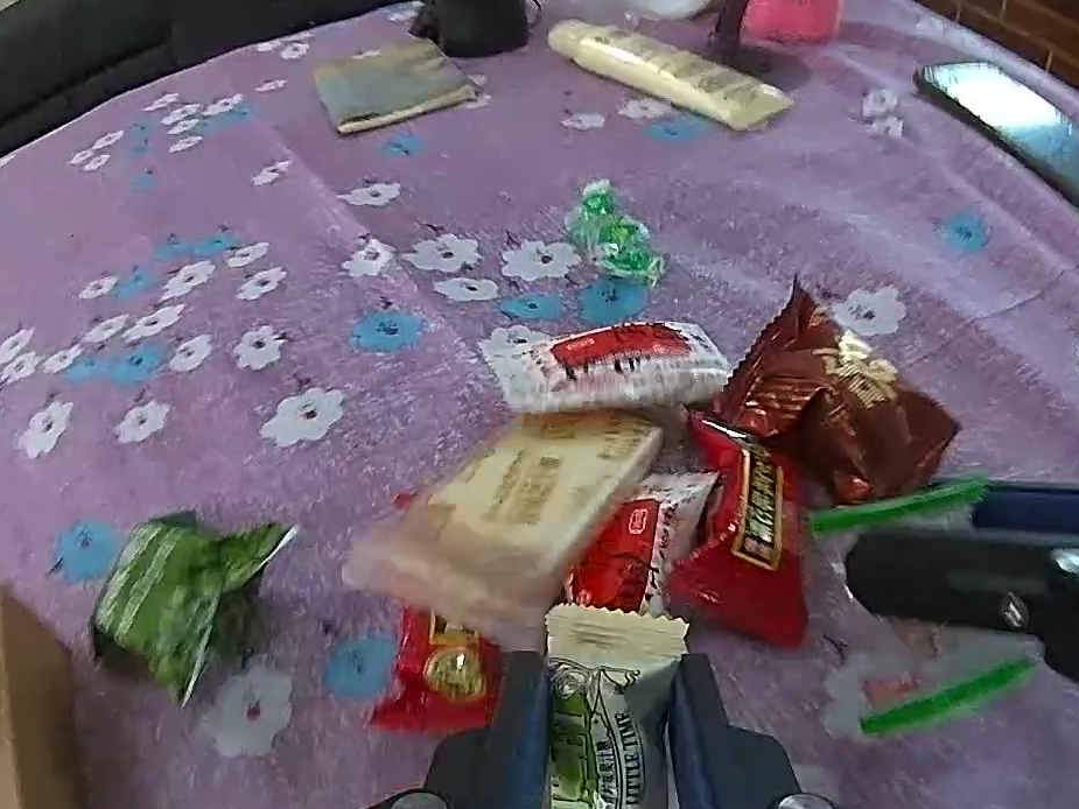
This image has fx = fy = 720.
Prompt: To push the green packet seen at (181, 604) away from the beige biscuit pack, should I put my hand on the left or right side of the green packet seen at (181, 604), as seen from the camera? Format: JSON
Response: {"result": "right"}

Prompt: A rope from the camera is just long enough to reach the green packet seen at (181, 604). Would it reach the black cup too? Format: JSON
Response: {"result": "no"}

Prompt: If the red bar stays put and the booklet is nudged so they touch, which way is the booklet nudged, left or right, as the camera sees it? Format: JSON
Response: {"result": "right"}

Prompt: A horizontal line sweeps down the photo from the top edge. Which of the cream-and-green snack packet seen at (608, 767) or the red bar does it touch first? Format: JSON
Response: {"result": "the red bar"}

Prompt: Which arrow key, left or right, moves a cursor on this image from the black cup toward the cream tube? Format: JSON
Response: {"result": "right"}

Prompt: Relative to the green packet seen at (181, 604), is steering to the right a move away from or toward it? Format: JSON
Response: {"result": "away from"}

